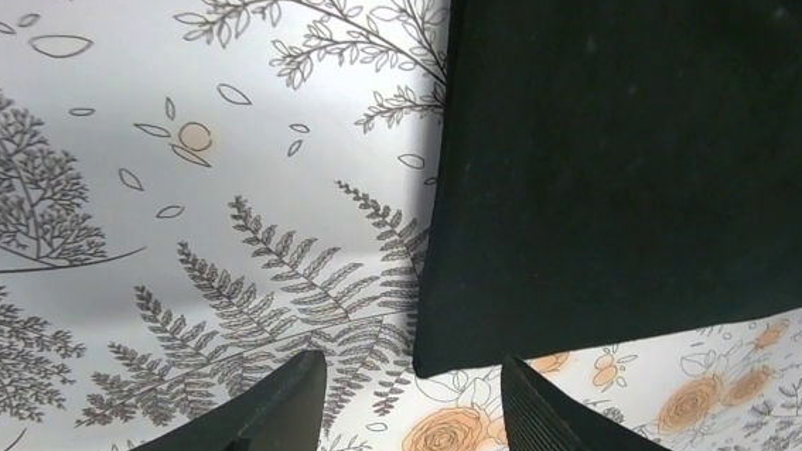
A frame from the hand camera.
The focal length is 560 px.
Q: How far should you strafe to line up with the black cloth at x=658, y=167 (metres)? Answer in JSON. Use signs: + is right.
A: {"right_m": 0.083}
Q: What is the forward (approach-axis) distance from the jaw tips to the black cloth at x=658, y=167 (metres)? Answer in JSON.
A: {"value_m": 0.070}
